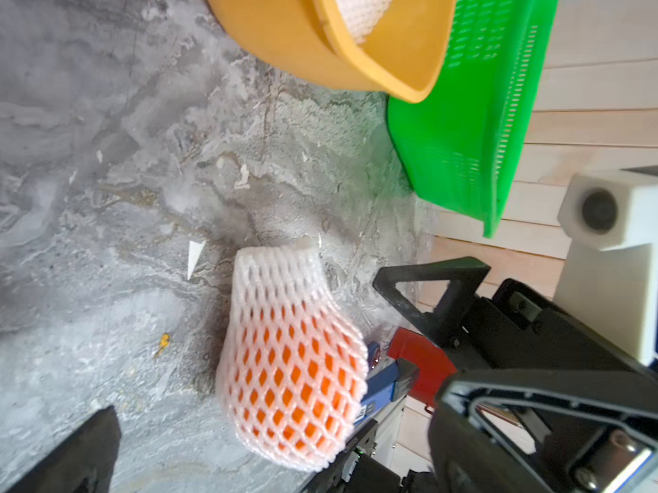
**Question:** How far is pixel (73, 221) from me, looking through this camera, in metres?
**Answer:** 0.098

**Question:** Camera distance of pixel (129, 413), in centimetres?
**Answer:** 13.5

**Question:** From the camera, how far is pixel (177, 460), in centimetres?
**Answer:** 16.7

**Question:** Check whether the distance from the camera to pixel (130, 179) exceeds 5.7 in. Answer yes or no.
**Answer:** No.

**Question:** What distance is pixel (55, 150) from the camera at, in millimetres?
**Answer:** 90

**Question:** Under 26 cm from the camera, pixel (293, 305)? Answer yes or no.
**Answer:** Yes.

